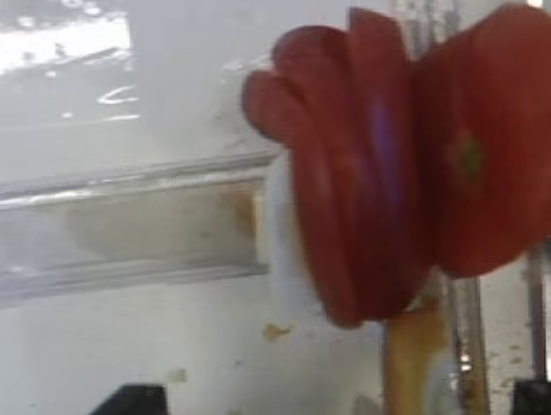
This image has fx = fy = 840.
Input: Along the viewing direction, how far away is the tray stand tomato slices at (x=418, y=158)? A rough figure will do.
Output: ~0.21 m
Input: Along the viewing direction, how far away is the spot at (x=417, y=284)? A rough figure will do.
Output: ~0.21 m
Input: Along the viewing direction, how far away is the spot at (x=292, y=395)? A rough figure will do.
Output: ~0.27 m
Input: Along the viewing direction, how far away is the spot at (x=477, y=113)? A rough figure will do.
Output: ~0.20 m
Input: Along the viewing direction, how far away is the spot at (x=208, y=187)? A rough figure will do.
Output: ~0.26 m
Input: Along the viewing direction, how far away is the spot at (x=130, y=78)? A rough figure will do.
Output: ~0.26 m
